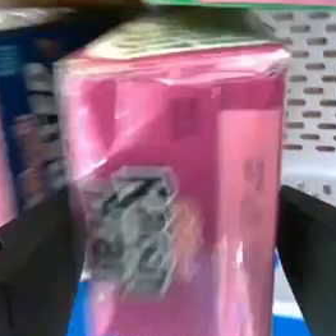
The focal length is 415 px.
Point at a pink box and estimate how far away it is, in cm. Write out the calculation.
Location: (172, 188)
Edge pixels: (70, 175), (279, 183)
Size in the image = sqrt((279 - 70)^2 + (183 - 175)^2) = 209 px
Actual size: about 3.9 cm
Distance = focal length * actual size / size in the image = 415 * 3.9 / 209 = 7.7 cm
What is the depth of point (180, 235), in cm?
8.1
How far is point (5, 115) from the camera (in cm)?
9.0
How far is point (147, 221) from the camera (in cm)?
8.1
